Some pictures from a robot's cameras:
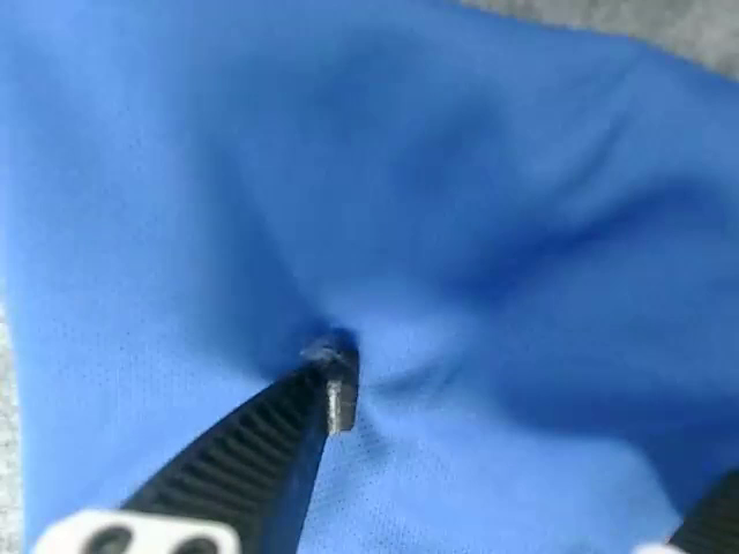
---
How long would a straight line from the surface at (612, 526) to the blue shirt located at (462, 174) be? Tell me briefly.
roughly 106 millimetres
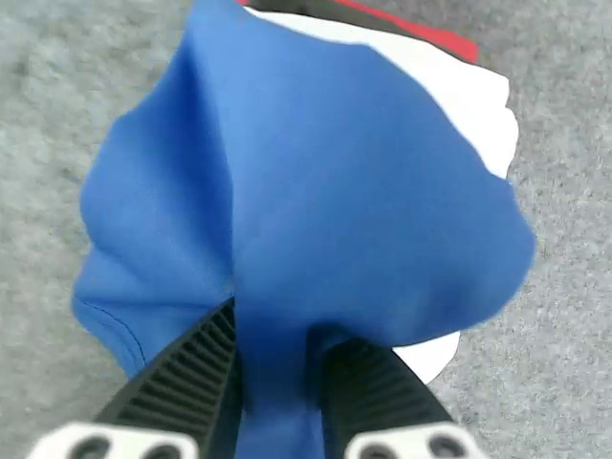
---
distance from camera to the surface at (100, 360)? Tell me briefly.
Depth: 253 millimetres.
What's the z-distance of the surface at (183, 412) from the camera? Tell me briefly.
83 millimetres.
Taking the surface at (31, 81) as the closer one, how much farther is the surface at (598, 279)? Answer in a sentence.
The surface at (598, 279) sits 85 millimetres further back.
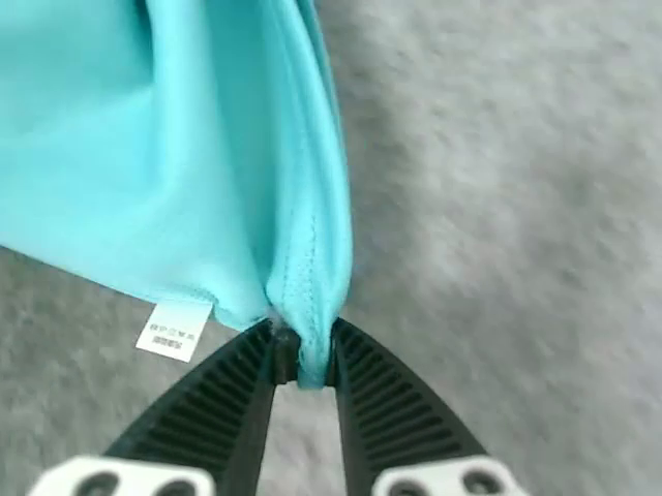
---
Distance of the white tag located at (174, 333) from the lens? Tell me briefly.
Somewhere near 155 millimetres.
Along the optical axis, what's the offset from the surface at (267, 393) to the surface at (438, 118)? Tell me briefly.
47 millimetres behind.
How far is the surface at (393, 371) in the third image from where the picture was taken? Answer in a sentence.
Its depth is about 106 millimetres.
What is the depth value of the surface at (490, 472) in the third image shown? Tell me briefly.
Close to 76 millimetres.
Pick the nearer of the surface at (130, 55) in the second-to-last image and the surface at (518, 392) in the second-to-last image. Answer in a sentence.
That's the surface at (130, 55) in the second-to-last image.
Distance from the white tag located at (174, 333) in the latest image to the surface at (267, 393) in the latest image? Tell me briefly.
Approximately 60 millimetres.
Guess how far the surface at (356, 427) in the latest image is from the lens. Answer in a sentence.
It's 92 millimetres away.
